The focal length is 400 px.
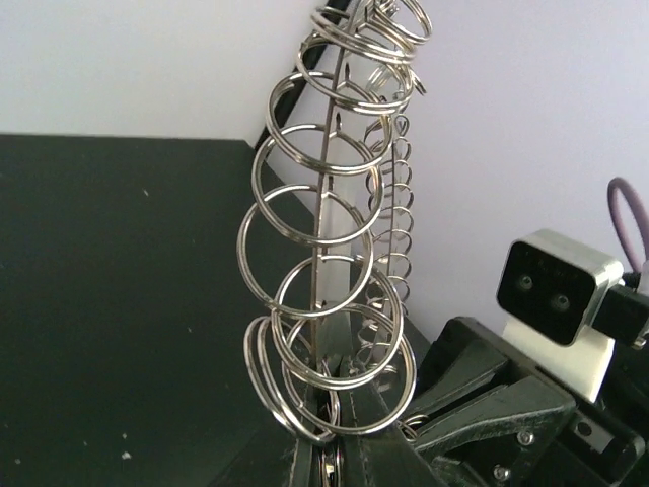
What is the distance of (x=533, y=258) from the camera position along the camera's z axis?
0.599 ft

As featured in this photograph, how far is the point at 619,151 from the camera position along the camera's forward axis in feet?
1.82

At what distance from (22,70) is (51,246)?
0.24m

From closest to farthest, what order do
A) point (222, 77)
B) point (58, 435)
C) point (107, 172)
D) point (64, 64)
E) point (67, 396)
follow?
point (58, 435), point (67, 396), point (64, 64), point (107, 172), point (222, 77)

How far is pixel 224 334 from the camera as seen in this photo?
1.644ft

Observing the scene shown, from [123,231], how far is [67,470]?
29.6 cm

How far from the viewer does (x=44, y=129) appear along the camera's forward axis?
57.7 cm

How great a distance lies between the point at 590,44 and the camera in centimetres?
55.2

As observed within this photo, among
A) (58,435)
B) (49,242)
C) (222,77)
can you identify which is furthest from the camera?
(222,77)

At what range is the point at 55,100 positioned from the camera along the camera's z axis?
55.9 centimetres

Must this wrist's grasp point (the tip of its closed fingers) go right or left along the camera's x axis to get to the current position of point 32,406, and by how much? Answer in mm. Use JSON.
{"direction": "left", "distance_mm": 259}

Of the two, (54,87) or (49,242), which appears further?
(54,87)

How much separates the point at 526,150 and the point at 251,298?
0.48 m

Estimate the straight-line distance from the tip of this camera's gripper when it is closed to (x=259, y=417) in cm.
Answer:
39.4

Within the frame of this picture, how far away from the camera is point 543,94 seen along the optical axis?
1.957ft

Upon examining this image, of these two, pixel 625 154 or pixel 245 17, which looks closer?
pixel 625 154

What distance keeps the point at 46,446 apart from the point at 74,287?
171 millimetres

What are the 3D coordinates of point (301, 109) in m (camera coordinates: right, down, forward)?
(-0.053, -0.296, 0.861)

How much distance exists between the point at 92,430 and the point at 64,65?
47.1 centimetres

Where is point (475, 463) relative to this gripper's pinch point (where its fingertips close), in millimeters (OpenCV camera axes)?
(69, 69, 89)

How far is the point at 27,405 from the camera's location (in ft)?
1.13

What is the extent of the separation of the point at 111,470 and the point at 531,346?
0.35 metres

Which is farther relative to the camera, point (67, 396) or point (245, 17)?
point (245, 17)

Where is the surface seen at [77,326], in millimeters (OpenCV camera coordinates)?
(-261, 84, 414)

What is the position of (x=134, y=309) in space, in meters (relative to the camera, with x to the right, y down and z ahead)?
(-0.223, 0.074, 0.461)

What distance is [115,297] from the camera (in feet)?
1.51

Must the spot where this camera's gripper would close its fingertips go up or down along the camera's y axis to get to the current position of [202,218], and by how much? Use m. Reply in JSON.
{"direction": "up", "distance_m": 0.076}
